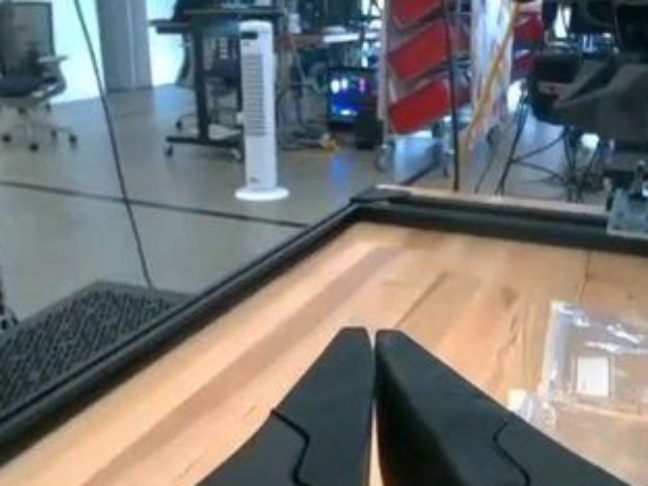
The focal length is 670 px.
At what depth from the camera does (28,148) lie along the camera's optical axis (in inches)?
199.01

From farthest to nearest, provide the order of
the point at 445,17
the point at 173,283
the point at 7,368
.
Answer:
the point at 445,17 > the point at 173,283 > the point at 7,368

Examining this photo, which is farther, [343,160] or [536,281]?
[343,160]

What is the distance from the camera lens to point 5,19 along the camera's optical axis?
16.628ft

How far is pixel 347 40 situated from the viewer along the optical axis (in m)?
4.82

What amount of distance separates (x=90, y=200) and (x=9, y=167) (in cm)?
116.7

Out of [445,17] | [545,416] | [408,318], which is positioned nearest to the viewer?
[545,416]

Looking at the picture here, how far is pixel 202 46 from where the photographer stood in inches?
170.04

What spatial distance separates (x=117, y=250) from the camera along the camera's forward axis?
9.659ft

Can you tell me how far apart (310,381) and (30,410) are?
0.39m

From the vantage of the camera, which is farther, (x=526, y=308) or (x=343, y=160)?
(x=343, y=160)

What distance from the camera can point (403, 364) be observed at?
9.0cm

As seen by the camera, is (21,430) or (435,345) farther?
(435,345)

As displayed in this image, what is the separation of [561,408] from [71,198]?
3.72 m

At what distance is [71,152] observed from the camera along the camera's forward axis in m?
4.91

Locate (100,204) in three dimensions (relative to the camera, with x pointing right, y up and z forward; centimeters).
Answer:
(-121.5, 20.8, 363.5)

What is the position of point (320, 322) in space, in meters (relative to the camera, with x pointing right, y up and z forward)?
(-0.003, -0.066, 0.557)

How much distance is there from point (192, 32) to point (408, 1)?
136.6 cm

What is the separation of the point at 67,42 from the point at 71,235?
2.96 m

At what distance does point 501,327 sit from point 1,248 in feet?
9.53

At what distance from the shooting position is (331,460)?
0.06 metres

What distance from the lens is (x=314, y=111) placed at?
5158 mm

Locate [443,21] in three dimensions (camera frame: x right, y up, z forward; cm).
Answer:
(65.0, 120.8, 368.8)
